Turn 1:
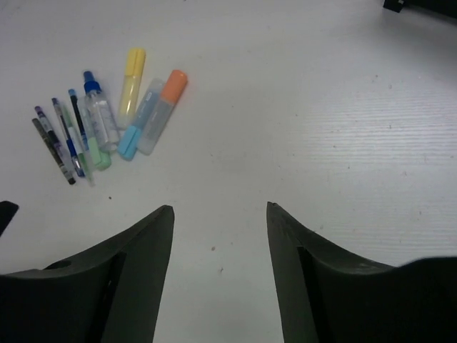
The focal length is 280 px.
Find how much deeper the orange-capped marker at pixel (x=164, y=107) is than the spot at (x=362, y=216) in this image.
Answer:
9.1 cm
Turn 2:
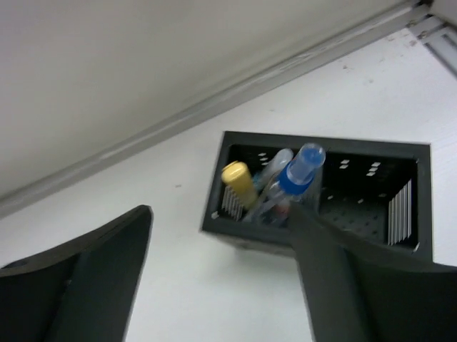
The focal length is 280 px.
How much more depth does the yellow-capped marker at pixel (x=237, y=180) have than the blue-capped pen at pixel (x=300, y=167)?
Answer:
4.9 cm
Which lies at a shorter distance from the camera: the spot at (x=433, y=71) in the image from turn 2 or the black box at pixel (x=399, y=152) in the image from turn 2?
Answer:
The black box at pixel (x=399, y=152) in the image from turn 2
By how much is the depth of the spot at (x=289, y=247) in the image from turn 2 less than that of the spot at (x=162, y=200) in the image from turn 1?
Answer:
13.6 cm
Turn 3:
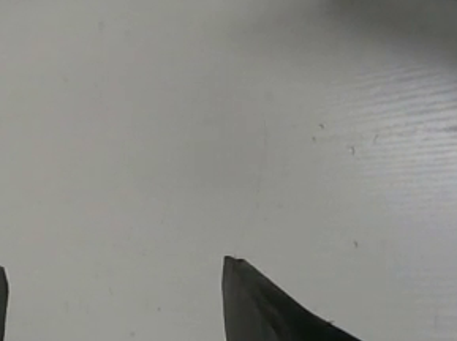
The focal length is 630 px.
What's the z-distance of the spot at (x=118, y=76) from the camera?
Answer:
35.5 cm
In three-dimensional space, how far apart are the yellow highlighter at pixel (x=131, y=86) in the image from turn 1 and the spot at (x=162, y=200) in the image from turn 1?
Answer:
17.0 cm
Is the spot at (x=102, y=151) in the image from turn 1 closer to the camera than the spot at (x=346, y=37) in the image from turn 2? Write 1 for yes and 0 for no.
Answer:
1
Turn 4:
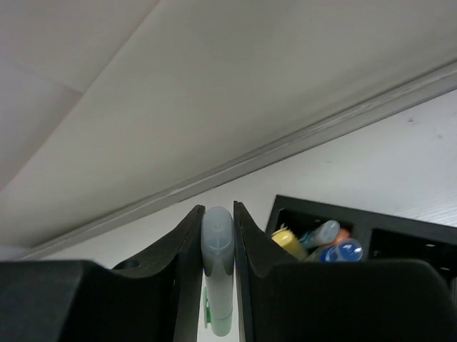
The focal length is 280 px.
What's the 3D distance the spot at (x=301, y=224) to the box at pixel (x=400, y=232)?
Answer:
10.2 cm
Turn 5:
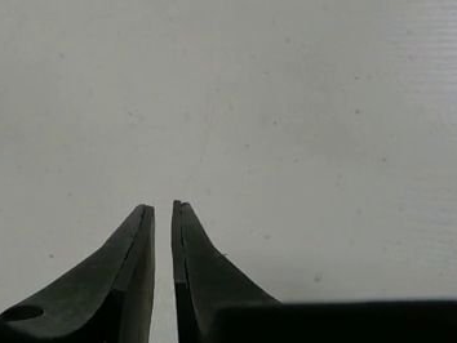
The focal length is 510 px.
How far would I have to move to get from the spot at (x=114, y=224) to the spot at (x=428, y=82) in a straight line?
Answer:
20.8 cm
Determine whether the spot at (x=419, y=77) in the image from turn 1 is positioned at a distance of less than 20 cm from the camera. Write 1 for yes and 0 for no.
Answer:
0
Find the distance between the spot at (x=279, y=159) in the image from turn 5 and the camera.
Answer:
28.8 cm
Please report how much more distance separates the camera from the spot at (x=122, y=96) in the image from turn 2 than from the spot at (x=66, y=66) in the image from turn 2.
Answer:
7.6 cm
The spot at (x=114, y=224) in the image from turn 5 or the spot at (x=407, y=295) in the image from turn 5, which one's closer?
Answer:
The spot at (x=407, y=295) in the image from turn 5
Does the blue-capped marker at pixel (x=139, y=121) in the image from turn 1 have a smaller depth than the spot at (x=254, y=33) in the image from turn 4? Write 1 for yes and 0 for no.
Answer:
0
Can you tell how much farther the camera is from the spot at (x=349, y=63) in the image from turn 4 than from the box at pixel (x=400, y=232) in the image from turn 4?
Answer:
14.7 cm
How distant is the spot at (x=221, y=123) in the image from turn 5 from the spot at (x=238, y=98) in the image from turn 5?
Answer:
1.8 cm
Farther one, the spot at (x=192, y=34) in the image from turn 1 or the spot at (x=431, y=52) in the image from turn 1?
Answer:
The spot at (x=192, y=34) in the image from turn 1
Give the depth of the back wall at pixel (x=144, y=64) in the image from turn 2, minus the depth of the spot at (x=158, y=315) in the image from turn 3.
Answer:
6.2 cm
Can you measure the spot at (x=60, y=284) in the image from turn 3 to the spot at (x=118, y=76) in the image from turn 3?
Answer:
12.4 cm
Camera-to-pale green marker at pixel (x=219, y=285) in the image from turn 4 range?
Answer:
11.9 cm
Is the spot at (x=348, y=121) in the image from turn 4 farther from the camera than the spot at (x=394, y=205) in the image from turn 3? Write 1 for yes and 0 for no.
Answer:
1
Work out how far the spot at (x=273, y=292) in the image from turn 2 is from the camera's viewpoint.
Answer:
34.6 cm
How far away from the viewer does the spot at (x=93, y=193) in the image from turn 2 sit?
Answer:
47.2 cm
